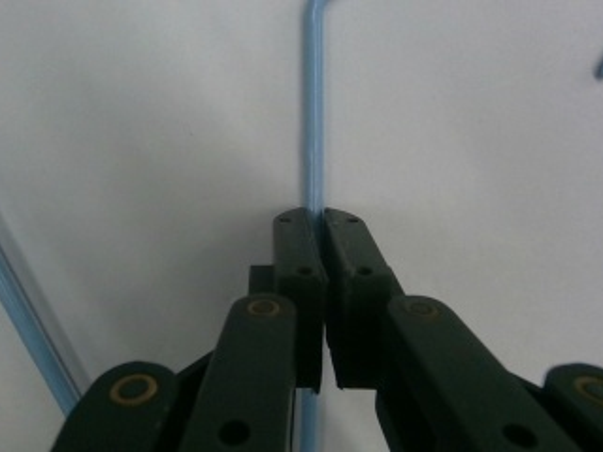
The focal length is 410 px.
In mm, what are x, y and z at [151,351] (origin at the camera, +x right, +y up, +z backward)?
(-41, -34, -108)

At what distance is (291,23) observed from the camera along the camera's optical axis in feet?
0.327

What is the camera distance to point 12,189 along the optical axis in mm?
99

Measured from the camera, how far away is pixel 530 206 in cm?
11.3

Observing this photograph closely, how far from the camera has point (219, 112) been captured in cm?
10.1

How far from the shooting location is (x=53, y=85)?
0.317ft

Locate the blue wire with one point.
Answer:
(311, 113)

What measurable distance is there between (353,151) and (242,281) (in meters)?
0.045

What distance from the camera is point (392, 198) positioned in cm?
10.8

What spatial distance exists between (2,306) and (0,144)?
42 millimetres

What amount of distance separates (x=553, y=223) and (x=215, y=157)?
3.61 inches

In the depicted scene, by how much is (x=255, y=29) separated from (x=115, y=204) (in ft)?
0.184

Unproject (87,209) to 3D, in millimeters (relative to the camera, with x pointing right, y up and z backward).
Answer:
(-55, 4, -102)

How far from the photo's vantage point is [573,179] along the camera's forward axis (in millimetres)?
113

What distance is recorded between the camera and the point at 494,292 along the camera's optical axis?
0.115 metres
